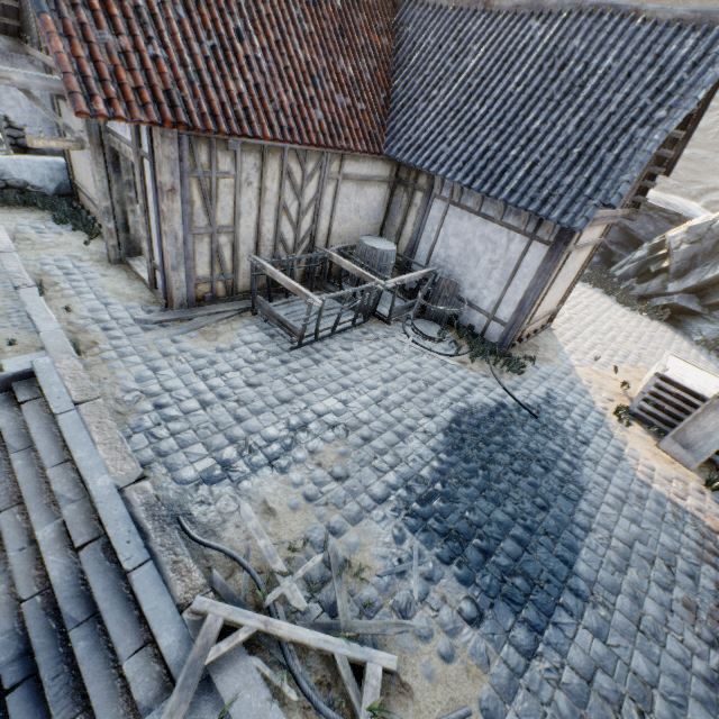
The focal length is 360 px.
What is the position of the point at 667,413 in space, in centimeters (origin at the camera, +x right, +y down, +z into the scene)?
(609, 108, 710)

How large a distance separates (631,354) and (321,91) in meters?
9.87

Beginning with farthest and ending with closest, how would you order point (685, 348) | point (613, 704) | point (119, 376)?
point (685, 348) > point (119, 376) > point (613, 704)

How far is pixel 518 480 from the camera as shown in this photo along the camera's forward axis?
5.19 m

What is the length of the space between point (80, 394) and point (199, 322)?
2203mm

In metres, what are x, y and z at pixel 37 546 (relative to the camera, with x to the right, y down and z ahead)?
(-3.30, 1.92, 3.69)

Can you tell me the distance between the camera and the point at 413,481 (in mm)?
4750

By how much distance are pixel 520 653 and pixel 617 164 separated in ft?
22.1

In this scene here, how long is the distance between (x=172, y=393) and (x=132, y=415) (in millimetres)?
565

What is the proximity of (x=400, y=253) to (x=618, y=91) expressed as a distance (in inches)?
191

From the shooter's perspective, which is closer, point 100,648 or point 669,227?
point 100,648

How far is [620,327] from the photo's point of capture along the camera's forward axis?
11.2 metres

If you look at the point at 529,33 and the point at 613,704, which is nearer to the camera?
the point at 613,704

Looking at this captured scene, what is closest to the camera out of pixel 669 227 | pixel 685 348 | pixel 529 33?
pixel 529 33

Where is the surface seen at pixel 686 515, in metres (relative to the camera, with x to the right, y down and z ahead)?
(4.93, 2.34, 5.41)

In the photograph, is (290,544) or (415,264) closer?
(290,544)

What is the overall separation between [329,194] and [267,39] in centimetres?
257

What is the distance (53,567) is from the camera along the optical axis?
343cm

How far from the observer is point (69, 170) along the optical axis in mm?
8578

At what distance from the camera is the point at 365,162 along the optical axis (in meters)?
7.56

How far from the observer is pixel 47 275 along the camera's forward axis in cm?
648

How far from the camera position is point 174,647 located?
2.89 metres

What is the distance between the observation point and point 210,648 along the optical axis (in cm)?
281
